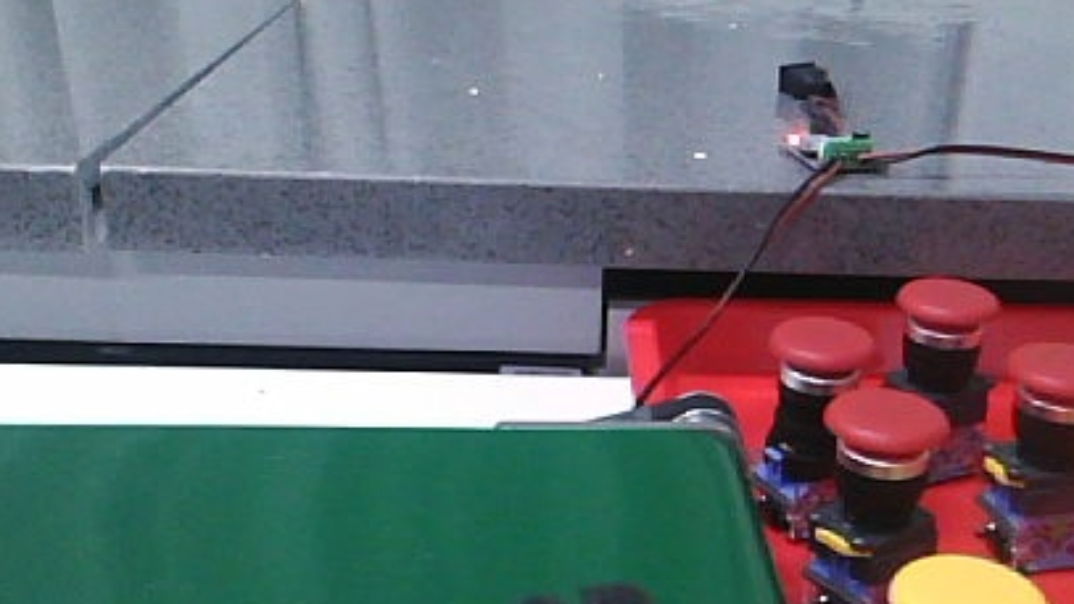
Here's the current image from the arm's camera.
> the red button at (877, 420) how wide
1.4 in
> Work out how far the red button at (877, 420) is from the camera's viewpoint.
15.9 in
